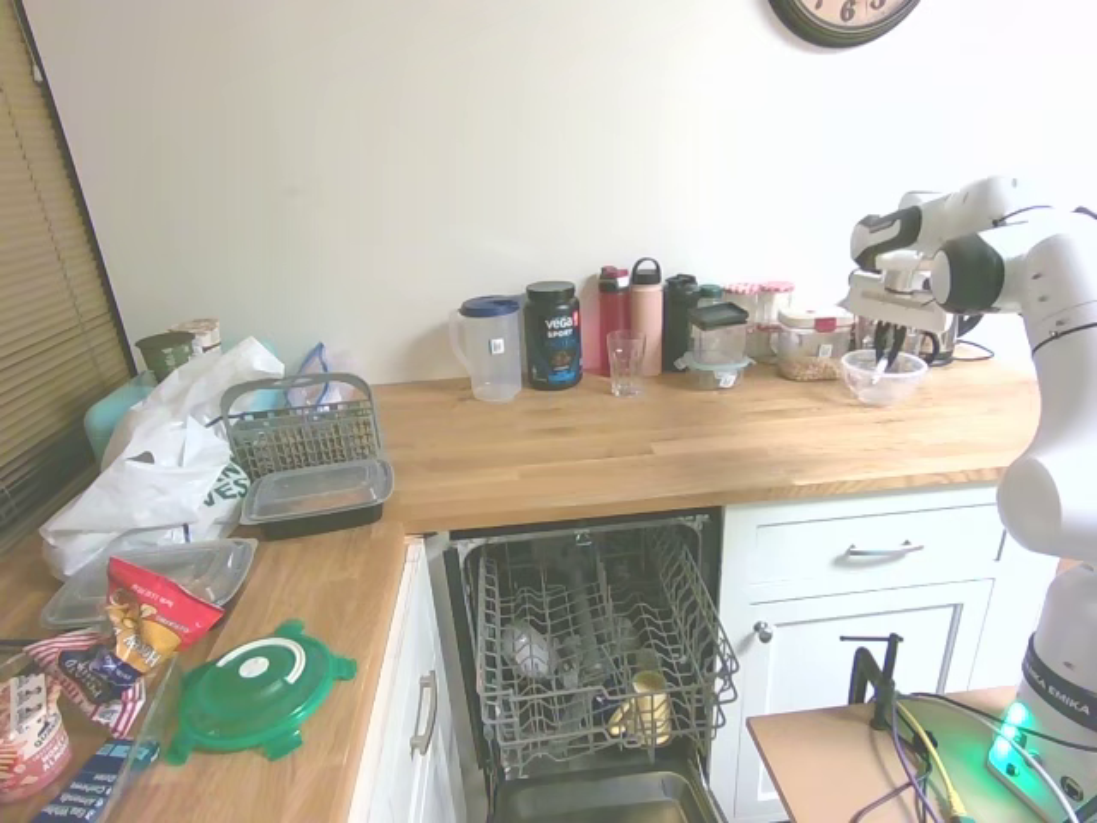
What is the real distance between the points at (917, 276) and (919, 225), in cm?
28.7
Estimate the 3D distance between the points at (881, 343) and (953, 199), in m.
0.454
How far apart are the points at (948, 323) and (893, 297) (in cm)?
10.9
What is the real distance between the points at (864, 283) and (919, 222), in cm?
35.1
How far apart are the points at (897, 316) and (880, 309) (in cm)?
3.5
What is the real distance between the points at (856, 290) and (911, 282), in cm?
11.3
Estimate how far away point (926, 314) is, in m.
1.310
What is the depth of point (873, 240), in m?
1.162
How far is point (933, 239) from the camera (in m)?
1.016
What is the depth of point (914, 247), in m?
1.058
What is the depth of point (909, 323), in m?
1.337
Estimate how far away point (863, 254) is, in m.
1.198
